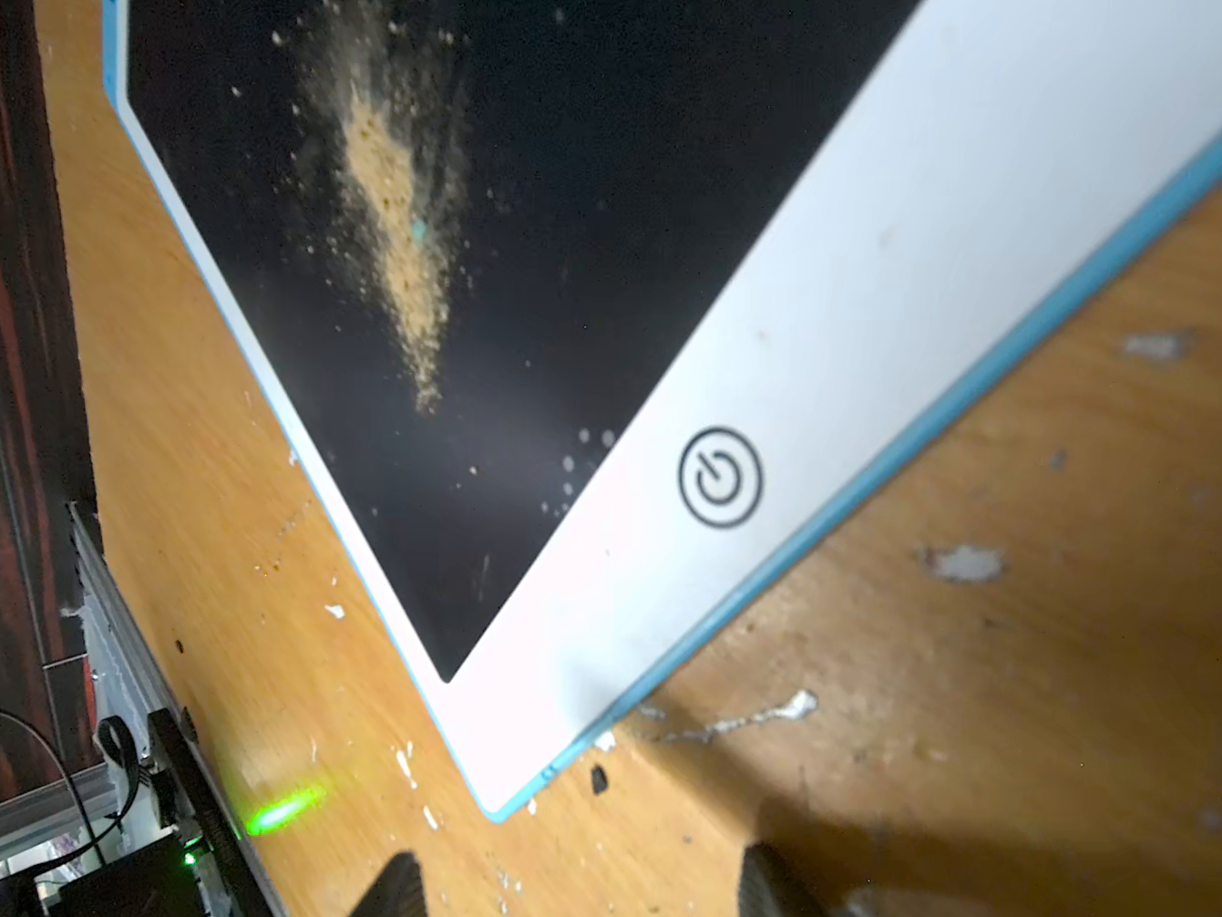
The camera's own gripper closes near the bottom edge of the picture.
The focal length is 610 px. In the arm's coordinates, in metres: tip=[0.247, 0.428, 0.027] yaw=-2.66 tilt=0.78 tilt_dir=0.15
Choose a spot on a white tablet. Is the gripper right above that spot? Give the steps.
White tablet: at (625, 259)
Spot straight below the gripper: (645, 815)
Error right in the picture: about -0.004 m
Error up in the picture: about 0.087 m
Picture right, in the arm's axes = (cos(yaw), sin(yaw)) = (cos(-2.66), sin(-2.66)) = (-0.886, -0.463)
Picture up, in the arm's axes = (-sin(yaw), cos(yaw)) = (0.463, -0.886)
Move = error right * picture right + error up * picture up = -0.004 * (-0.886, -0.463) + 0.087 * (0.463, -0.886) = (0.044, -0.075) m
New position = tip + move = (0.247, 0.428) + (0.044, -0.075) = (0.291, 0.353) m
Distance to move = sqrt(0.044^2 + (-0.075)^2) = 0.087 m
Lined up (within 0.02 m)? 0.087 >= 0.02, so no
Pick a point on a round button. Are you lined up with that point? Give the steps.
Round button: at (716, 468)
Spot straight below the gripper: (645, 815)
Error right in the picture: about 0.012 m
Error up in the picture: about 0.060 m
Picture right, in the arm's axes = (cos(yaw), sin(yaw)) = (cos(-2.66), sin(-2.66)) = (-0.886, -0.463)
Picture up, in the arm's axes = (-sin(yaw), cos(yaw)) = (0.463, -0.886)
Move = error right * picture right + error up * picture up = 0.012 * (-0.886, -0.463) + 0.060 * (0.463, -0.886) = (0.017, -0.059) m
New position = tip + move = (0.247, 0.428) + (0.017, -0.059) = (0.264, 0.369) m
Distance to move = sqrt(0.017^2 + (-0.059)^2) = 0.061 m
Lined up (within 0.02 m)? 0.061 >= 0.02, so no
